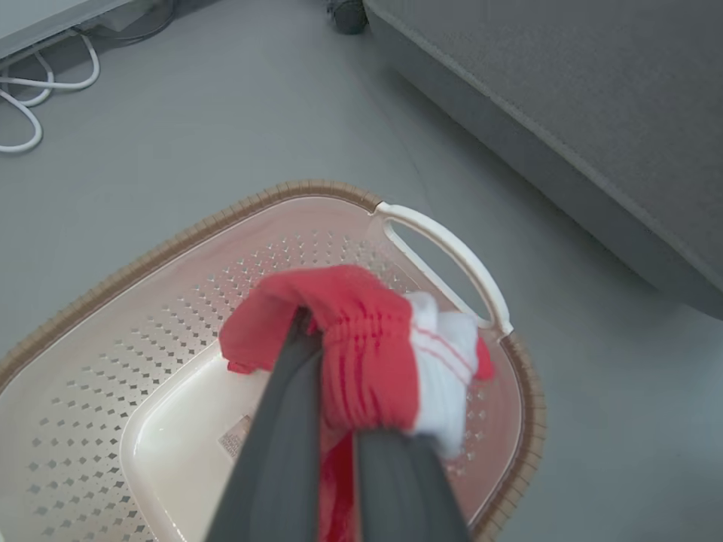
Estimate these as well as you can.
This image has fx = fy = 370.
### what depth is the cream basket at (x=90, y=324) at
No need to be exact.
213 mm

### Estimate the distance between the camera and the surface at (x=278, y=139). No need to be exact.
453 mm

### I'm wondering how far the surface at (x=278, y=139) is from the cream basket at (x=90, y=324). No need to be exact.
318 mm

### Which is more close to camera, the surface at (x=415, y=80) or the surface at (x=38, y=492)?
The surface at (x=38, y=492)

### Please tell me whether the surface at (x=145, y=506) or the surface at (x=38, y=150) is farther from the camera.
The surface at (x=38, y=150)

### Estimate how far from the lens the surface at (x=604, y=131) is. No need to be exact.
283 mm

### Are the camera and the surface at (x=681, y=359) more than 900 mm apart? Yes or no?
No

